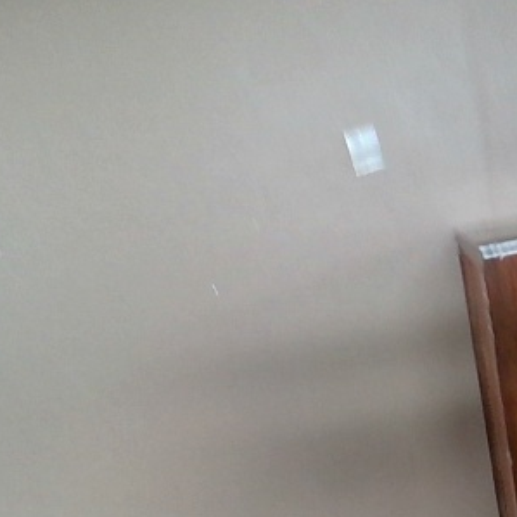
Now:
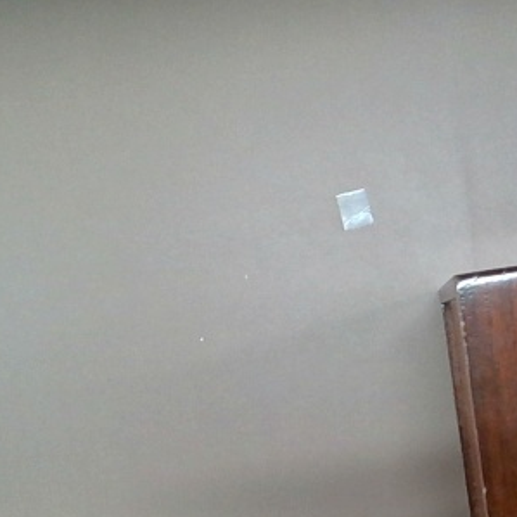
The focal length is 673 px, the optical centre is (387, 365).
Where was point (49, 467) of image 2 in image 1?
[76, 420]
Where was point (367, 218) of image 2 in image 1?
[378, 160]
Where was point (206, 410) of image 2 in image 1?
[225, 360]
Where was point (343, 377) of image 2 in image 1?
[360, 323]
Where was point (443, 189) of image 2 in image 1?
[457, 124]
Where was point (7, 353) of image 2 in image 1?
[22, 311]
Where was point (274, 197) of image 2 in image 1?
[280, 139]
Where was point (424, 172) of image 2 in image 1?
[437, 105]
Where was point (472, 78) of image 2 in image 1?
out of view
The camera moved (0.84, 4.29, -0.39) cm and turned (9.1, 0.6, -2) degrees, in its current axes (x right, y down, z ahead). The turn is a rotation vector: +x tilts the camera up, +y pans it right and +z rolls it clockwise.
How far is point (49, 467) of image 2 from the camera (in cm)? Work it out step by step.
Match in image 1: (76, 420)
Lens distortion: small
Without the rotation = (76, 420) rotated by (-9.1, -0.6, 2) degrees = (56, 519)
Parallax in y = 519 - 467 = 52 px
Pixels from centre = 519 - 365 = 154 px
Depth = (focal length * move down - pixels from centre * move ahead) / parallax = (673 * 4.29 - 154 * (-0.39)) / 52 = (2887.17 - (-60.06)) / 52 = 2947.23 / 52 = 56.7 cm
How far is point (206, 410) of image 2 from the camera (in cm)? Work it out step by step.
Match in image 1: (225, 360)
Lens distortion: small
Without the rotation = (225, 360) rotated by (-9.1, -0.6, 2) degrees = (214, 462)
Parallax in y = 462 - 410 = 52 px
Pixels from centre = 462 - 365 = 97 px
Depth = (focal length * move down - pixels from centre * move ahead) / parallax = (673 * 4.29 - 97 * (-0.39)) / 52 = (2887.17 - (-37.83)) / 52 = 2925 / 52 = 56.2 cm
